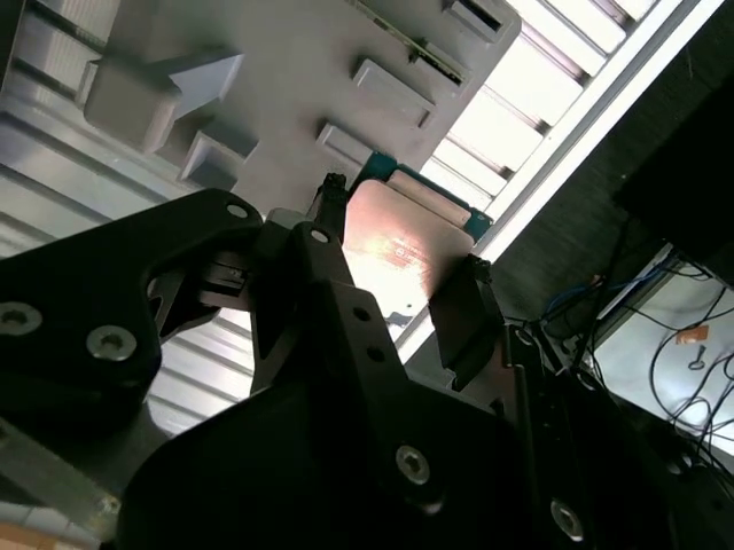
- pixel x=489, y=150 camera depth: 0.33 metres
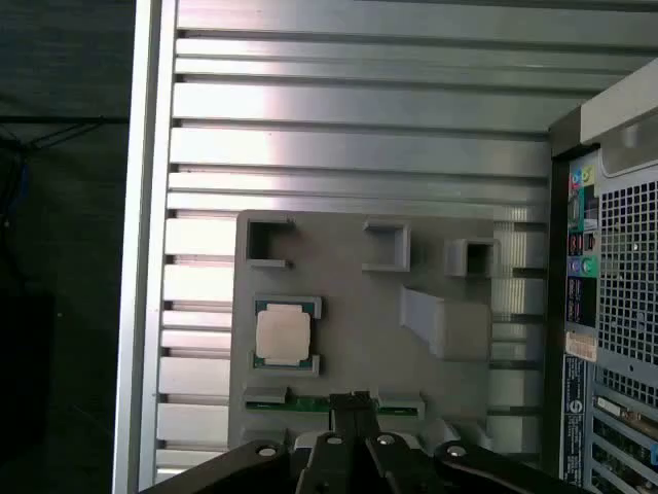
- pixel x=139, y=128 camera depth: 0.36 metres
